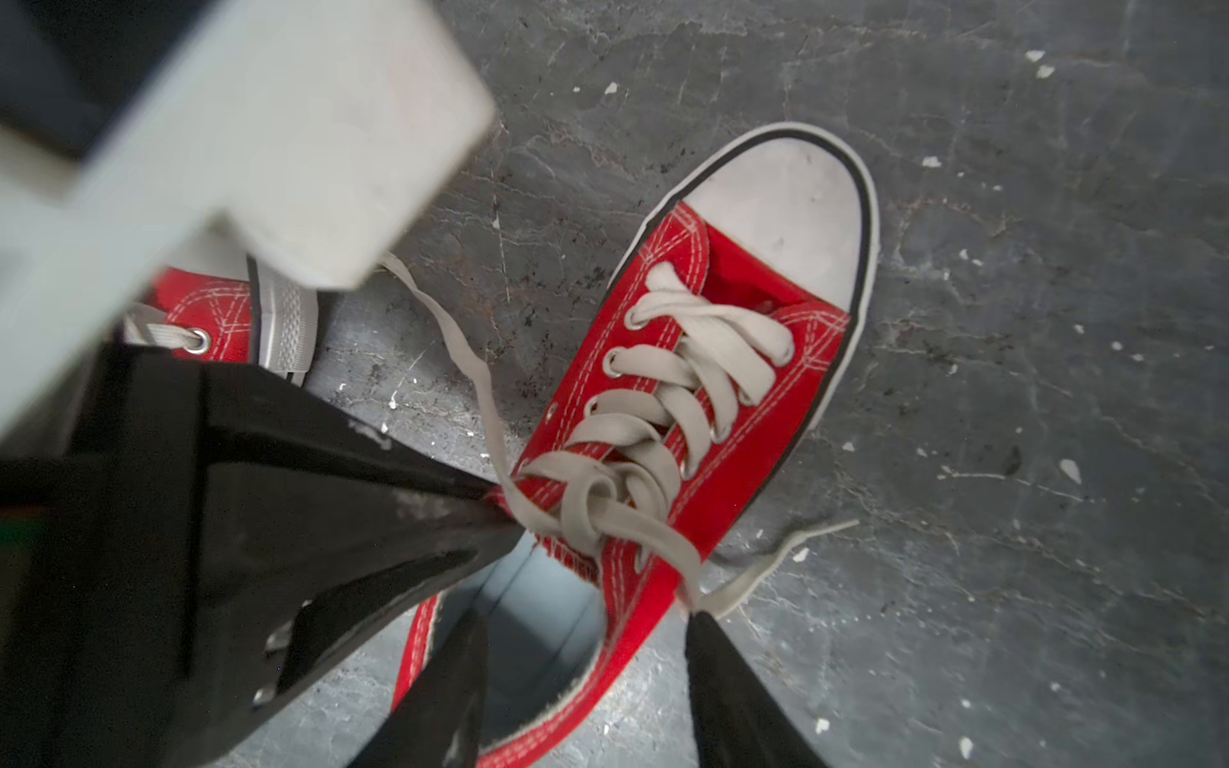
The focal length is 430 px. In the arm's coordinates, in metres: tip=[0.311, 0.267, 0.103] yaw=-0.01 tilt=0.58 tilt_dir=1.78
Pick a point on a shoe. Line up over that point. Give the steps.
Shoe: pixel (710, 363)
Spot straight below the gripper: (626, 531)
Gap right in the image ≈ 0.030 m
Gap up in the image ≈ 0.060 m
Image right, in the arm's axes = (cos(yaw), sin(yaw)) = (cos(-0.01), sin(-0.01)) = (1.000, -0.010)
Image up, in the arm's axes = (-sin(yaw), cos(yaw)) = (0.010, 1.000)
Move = gap right × image right + gap up × image up = 0.030 × (1.000, -0.010) + 0.060 × (0.010, 1.000) = (0.031, 0.060) m
Target = tip + move = (0.311, 0.267) + (0.031, 0.060) = (0.342, 0.327) m
Distance to move = √(0.031² + 0.060²) = 0.068 m
Already lined up (within 0.02 m)? 0.068 ≥ 0.02, so no
